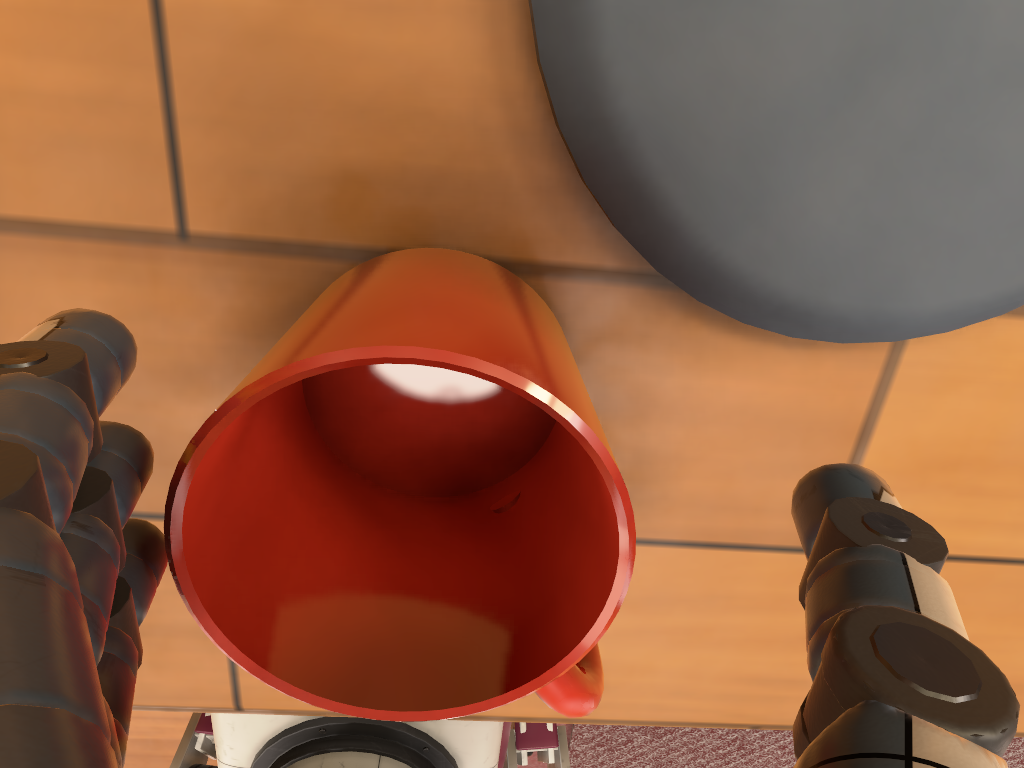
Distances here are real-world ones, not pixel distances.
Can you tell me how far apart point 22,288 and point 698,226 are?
178mm

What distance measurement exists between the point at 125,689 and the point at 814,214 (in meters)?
0.169

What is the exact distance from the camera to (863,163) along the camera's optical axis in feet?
0.489

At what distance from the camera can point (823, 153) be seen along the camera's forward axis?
14.8 cm

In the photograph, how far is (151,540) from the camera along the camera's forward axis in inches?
5.24

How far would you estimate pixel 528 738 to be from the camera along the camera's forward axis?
79.0cm

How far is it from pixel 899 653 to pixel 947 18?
132 millimetres

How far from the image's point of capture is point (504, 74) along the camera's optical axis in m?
0.156

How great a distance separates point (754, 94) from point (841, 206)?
0.035 metres

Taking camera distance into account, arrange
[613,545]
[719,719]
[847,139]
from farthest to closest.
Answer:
[719,719] → [847,139] → [613,545]

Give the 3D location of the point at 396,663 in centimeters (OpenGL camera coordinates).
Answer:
(-2.6, -6.2, -14.3)

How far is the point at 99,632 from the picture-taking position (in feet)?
0.288

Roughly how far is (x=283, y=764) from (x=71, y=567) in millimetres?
598

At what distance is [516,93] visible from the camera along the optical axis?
15.8cm

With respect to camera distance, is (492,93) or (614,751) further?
(614,751)

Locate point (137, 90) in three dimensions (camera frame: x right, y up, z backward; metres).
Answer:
(-0.090, 0.070, -0.155)

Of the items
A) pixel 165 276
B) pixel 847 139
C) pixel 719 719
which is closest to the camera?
pixel 847 139

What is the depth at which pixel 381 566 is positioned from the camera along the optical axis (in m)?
0.168

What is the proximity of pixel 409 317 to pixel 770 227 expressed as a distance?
0.307ft

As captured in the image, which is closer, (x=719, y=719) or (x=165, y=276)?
(x=165, y=276)

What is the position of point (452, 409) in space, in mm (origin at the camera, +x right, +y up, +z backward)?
(-17, -7, -187)

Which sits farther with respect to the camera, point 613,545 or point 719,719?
point 719,719

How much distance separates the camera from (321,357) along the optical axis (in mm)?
99
